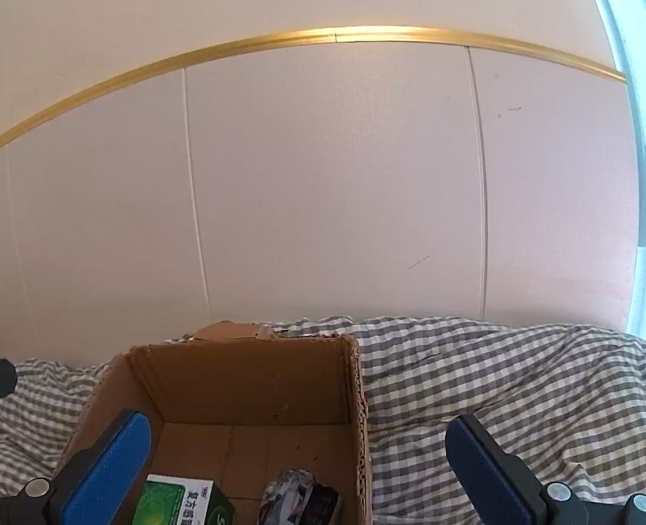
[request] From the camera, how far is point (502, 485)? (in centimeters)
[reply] Roughly 6.7 cm from the viewpoint.
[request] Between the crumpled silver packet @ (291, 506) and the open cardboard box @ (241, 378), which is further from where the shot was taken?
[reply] The open cardboard box is deeper.
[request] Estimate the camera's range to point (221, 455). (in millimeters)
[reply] Its depth is about 378 mm.
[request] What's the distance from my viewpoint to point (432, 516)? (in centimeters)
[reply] Depth: 29.2 cm.
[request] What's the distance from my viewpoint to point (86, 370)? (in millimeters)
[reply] The depth is 449 mm.
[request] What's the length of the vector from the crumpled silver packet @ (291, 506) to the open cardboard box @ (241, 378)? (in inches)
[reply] Somewhere around 6.0 in.
